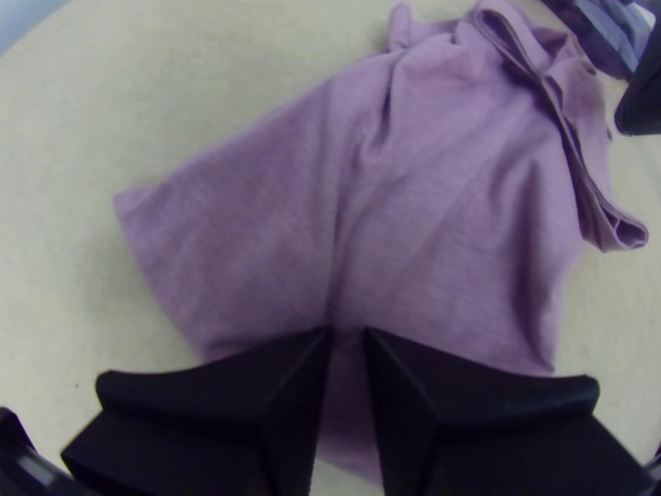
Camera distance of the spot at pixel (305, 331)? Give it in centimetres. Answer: That's 10 cm.
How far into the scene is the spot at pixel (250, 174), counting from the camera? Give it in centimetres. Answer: Somewhere near 11 cm.
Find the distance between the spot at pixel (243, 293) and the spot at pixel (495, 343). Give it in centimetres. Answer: The distance is about 11 cm.
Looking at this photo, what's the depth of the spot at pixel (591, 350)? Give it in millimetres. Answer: The camera is 148 mm from the spot at pixel (591, 350).
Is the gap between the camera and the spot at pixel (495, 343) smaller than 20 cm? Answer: yes
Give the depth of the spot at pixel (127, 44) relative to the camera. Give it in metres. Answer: Roughly 0.12 m from the viewpoint.
